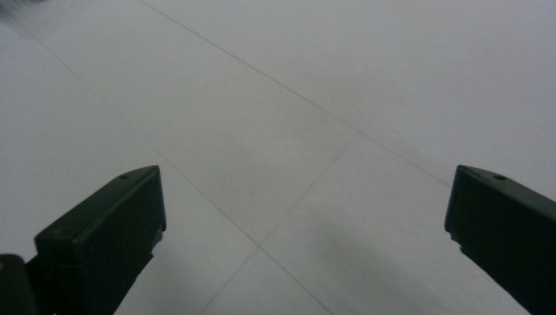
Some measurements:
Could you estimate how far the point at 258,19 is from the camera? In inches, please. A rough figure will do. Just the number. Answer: 9
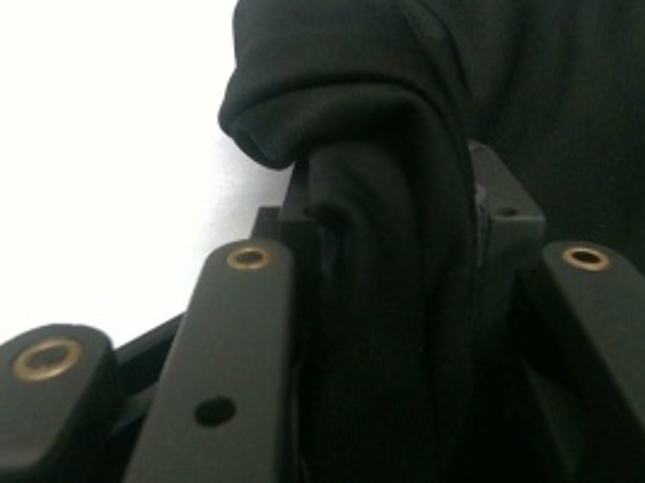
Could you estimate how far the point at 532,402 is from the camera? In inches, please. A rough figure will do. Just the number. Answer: 3
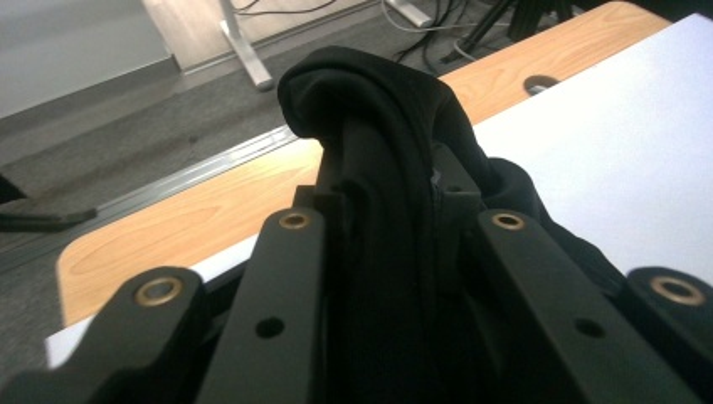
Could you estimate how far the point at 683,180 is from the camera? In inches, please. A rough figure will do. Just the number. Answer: 13
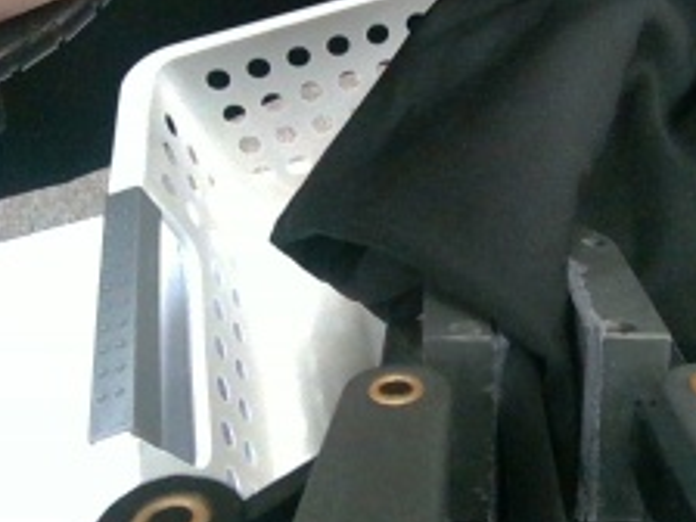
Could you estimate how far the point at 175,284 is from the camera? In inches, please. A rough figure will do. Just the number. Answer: 8
